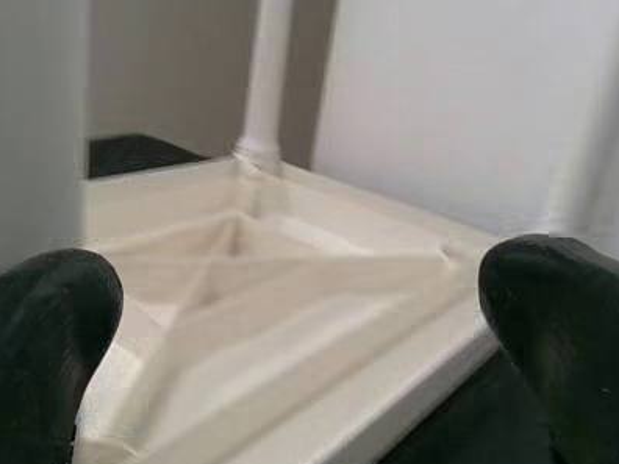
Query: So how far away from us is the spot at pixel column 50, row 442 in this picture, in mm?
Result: approximately 71 millimeters
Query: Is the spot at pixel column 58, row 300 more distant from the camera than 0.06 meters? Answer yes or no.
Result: yes
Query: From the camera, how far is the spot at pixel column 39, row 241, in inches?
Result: approximately 3.6 inches
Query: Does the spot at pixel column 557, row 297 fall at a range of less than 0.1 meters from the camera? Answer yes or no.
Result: yes
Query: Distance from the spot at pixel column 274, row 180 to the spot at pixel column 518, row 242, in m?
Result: approximately 0.450 meters
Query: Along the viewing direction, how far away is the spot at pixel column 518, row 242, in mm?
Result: approximately 102 millimeters
